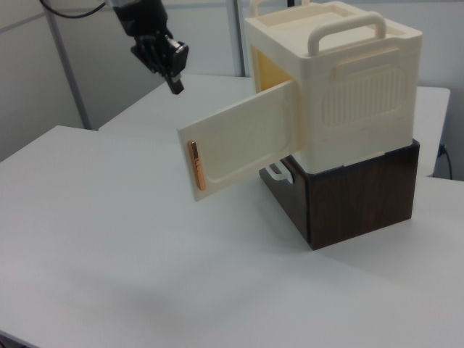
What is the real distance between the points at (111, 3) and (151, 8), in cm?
6.0
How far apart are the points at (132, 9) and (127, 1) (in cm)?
1.8
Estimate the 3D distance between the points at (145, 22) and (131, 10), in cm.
2.6
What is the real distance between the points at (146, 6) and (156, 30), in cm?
4.0
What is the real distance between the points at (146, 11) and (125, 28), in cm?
4.9
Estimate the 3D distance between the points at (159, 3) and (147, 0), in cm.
2.1
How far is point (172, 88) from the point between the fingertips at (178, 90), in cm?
1.8
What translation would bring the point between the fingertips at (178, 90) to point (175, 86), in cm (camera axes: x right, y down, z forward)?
-0.4, -0.4, -1.8
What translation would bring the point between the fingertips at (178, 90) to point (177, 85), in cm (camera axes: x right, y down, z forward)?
0.0, -0.5, -2.2
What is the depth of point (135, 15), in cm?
67.7
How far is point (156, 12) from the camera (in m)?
0.69
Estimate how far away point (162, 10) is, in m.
0.70
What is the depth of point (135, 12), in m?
0.67
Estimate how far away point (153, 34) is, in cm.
71.1
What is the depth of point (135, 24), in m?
0.69
